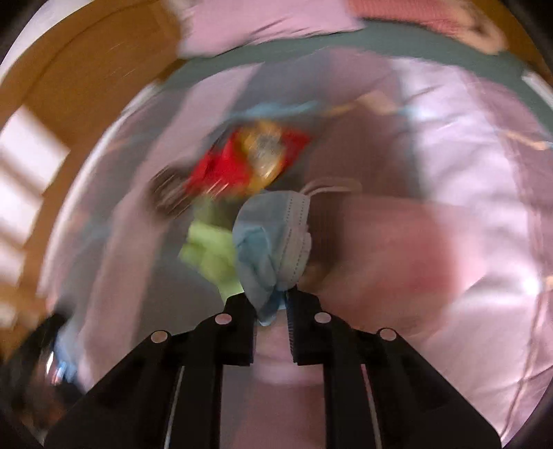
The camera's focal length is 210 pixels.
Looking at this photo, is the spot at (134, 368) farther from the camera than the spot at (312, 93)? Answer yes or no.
no
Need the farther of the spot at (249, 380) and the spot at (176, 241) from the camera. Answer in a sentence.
The spot at (176, 241) lies farther out.
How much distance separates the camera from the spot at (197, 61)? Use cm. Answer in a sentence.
That's 47.8 cm.
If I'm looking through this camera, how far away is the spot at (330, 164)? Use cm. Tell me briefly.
Around 17.6 cm.
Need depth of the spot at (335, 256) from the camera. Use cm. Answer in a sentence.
That's 14.3 cm.
